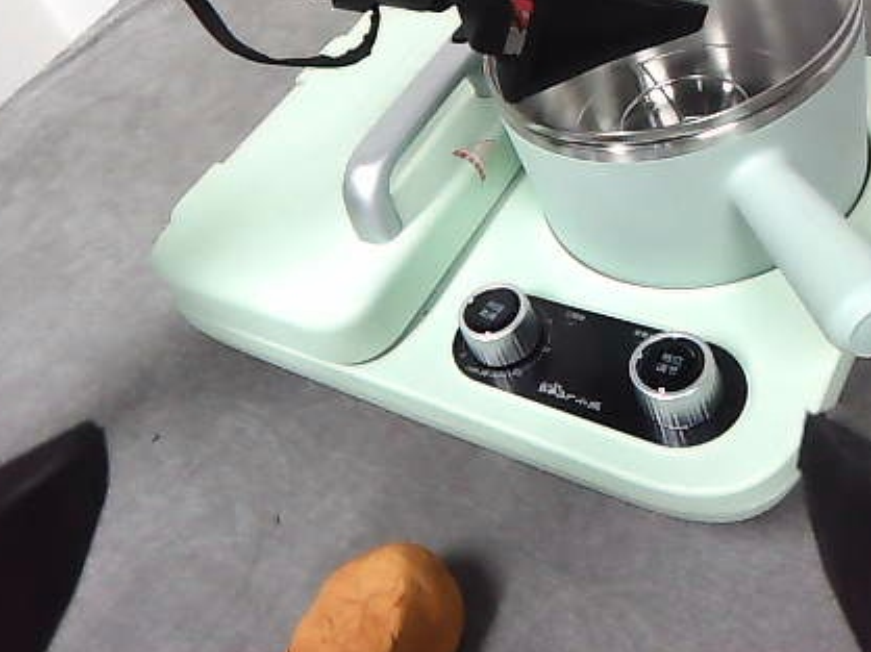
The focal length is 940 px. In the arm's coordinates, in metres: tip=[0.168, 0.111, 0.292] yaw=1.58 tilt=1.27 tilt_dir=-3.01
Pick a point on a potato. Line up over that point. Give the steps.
Potato: pixel (369, 638)
Where the gripper would land: below the image
Error right in the image ≈ -0.122 m
Error up in the image ≈ 0.100 m
Image right, in the arm's axes = (cos(yaw), sin(yaw)) = (cos(1.58), sin(1.58)) = (-0.009, 1.000)
Image up, in the arm's axes = (-sin(yaw), cos(yaw)) = (-1.000, -0.009)
Move = error right * image right + error up * image up = -0.122 * (-0.009, 1.000) + 0.100 * (-1.000, -0.009) = (-0.099, -0.123) m
New position = tip + move = (0.168, 0.111) + (-0.099, -0.123) = (0.069, -0.012) m
Length of the move = sqrt((-0.099)^2 + (-0.123)^2) = 0.158 m
Lined up to begin with (within 0.02 m)? 0.158 >= 0.02, so no
